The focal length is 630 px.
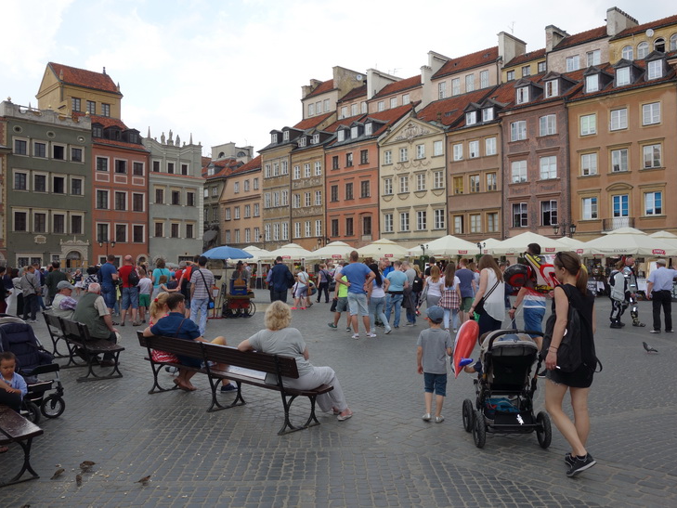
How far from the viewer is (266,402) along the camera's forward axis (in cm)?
802

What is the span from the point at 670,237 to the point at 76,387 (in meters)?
26.1

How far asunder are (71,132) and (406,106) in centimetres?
2921

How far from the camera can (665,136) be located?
38.0 meters

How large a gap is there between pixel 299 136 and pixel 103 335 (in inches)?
2166

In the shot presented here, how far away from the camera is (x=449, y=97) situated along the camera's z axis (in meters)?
54.7

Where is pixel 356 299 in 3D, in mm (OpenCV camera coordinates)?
(397, 1023, 14231)

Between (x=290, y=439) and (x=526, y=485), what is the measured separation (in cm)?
238

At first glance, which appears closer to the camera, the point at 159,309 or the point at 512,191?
the point at 159,309

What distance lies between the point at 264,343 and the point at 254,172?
206ft

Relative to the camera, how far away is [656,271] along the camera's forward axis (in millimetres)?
15122

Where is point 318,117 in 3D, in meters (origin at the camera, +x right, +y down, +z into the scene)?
(-2.03, -14.23, 65.92)

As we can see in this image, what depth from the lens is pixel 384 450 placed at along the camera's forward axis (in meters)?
5.97

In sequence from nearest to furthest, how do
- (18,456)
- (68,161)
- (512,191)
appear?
1. (18,456)
2. (512,191)
3. (68,161)

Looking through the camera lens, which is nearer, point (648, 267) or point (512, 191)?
point (648, 267)

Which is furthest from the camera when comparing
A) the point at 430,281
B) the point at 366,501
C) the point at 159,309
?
the point at 430,281

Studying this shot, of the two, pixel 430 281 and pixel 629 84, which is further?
pixel 629 84

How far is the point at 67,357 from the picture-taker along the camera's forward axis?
11.4m

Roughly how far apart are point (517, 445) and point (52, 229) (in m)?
53.4

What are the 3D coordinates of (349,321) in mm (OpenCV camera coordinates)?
(273, 1661, 15511)

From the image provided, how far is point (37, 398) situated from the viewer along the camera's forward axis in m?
7.08

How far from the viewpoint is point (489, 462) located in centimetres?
565

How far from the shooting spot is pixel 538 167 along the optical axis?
43.7 metres
